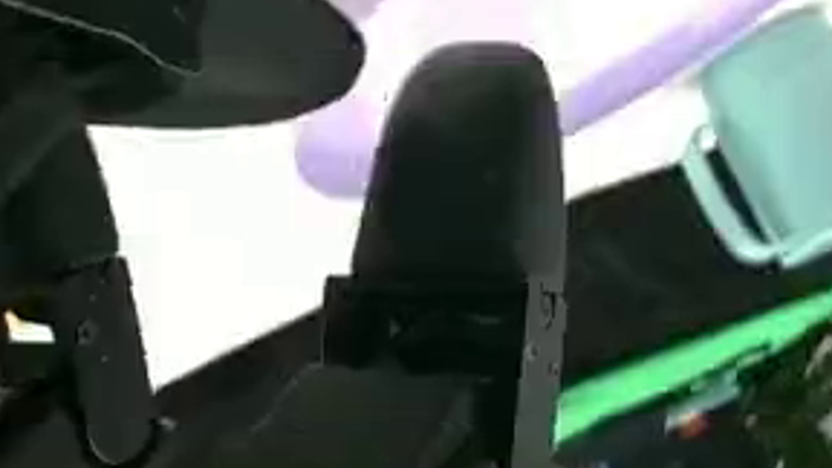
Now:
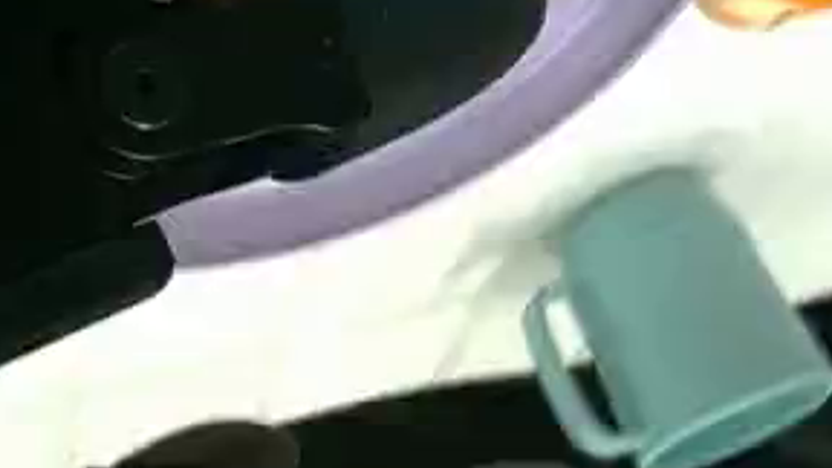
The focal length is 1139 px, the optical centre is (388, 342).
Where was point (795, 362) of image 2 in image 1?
out of view
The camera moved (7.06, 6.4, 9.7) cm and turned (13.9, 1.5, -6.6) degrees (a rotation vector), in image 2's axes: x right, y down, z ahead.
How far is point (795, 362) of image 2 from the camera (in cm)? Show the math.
Same point in image 1: out of view, so can't triangulate
Estimated depth ≈ 38.9 cm
